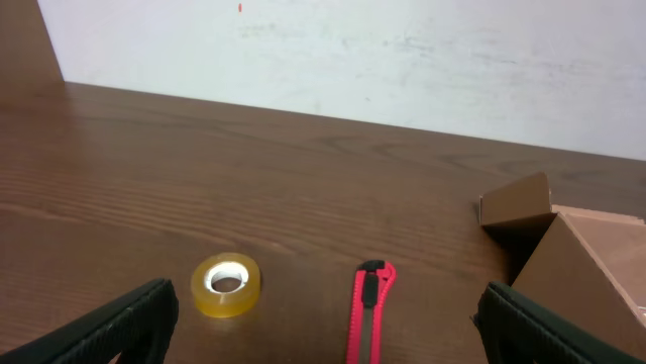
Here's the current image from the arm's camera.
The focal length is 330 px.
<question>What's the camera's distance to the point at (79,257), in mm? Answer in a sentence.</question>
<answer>Measured from the camera, the point at (79,257) is 300 mm away.</answer>
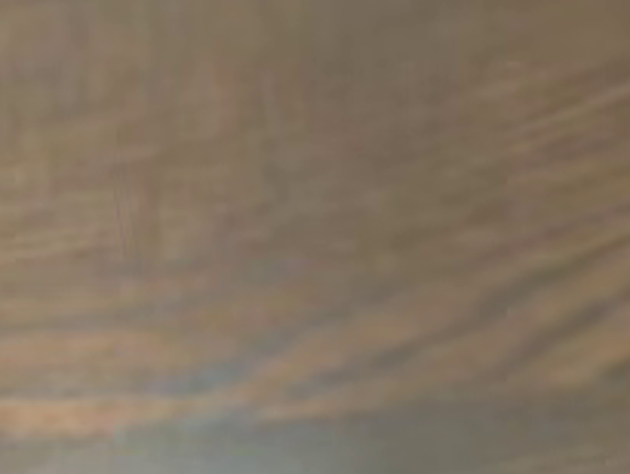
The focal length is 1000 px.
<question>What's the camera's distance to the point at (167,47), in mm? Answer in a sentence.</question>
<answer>Measured from the camera, the point at (167,47) is 429 mm away.</answer>
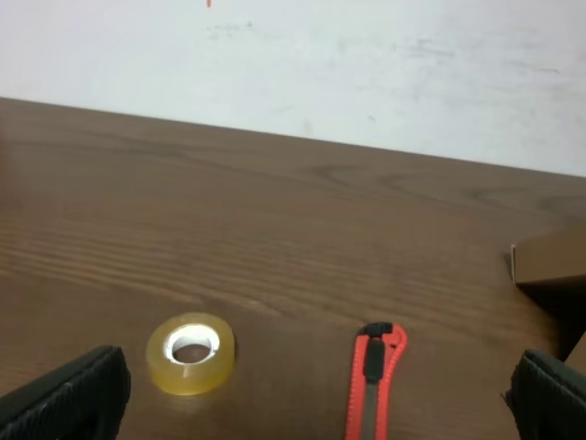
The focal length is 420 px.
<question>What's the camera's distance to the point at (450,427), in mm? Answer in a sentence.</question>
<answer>Measured from the camera, the point at (450,427) is 257 mm away.</answer>
